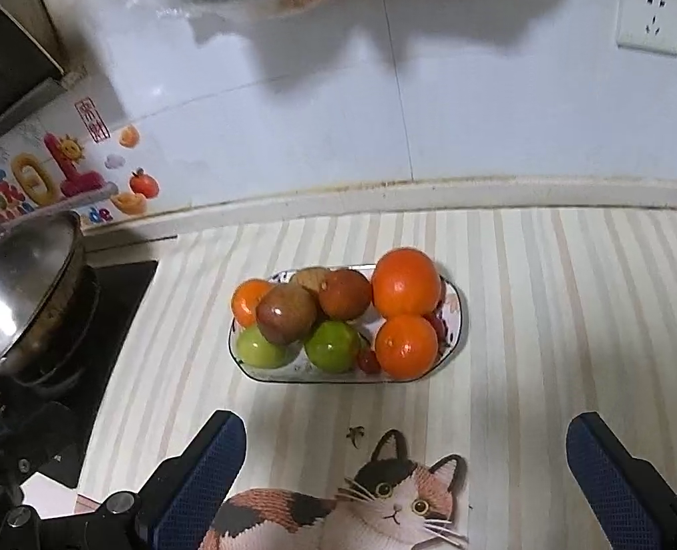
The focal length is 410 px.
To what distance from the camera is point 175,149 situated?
57.3 centimetres

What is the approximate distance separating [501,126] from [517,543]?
46.7 cm

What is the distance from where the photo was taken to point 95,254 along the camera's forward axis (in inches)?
29.84

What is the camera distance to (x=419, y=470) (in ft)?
1.165

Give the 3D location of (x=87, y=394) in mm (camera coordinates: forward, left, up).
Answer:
(520, 384, -168)

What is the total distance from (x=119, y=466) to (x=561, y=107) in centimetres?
71.1

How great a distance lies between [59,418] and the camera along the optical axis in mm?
136

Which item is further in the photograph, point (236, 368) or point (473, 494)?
point (236, 368)

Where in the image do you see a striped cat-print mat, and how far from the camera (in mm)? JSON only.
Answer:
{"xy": [575, 381], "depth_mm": 364}

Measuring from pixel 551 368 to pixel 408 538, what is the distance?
0.227 m

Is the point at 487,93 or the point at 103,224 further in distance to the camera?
the point at 103,224

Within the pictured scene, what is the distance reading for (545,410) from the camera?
14.01 inches

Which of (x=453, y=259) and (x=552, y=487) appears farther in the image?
(x=453, y=259)

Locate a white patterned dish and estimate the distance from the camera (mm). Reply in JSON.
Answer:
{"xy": [455, 341], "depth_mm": 405}

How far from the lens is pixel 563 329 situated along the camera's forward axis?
1.330ft

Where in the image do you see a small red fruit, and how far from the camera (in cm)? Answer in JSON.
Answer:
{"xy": [368, 359], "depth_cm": 41.3}

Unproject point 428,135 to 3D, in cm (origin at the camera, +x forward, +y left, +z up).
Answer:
(49.9, -11.0, 18.0)

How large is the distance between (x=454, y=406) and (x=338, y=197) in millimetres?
337

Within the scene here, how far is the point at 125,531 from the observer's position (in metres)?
0.065

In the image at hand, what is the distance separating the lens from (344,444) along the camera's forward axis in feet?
1.289
